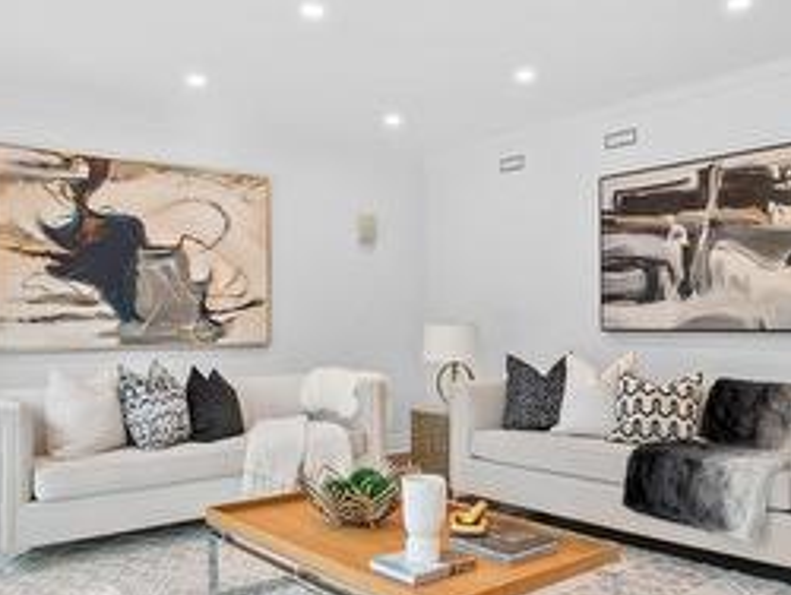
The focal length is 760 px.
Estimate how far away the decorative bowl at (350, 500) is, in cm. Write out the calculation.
Edges: (304, 492), (399, 492)
Real size ≈ 33.2 cm
Size in pixels = 399 - 304 = 95 px
Distance = focal length · real size / size in pixels = 760 · 33.2 / 95 = 265.6 cm
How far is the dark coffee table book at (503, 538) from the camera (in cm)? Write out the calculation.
Edges: (450, 541), (557, 541)
Real size ≈ 33.7 cm
Size in pixels = 557 - 450 = 107 px
Distance = focal length · real size / size in pixels = 760 · 33.7 / 107 = 239.4 cm
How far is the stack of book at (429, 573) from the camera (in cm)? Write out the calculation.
Edges: (369, 562), (474, 565)
Real size ≈ 29.6 cm
Size in pixels = √((474 - 369)² + (565 - 562)²) = 105 px
Distance = focal length · real size / size in pixels = 760 · 29.6 / 105 = 214.2 cm
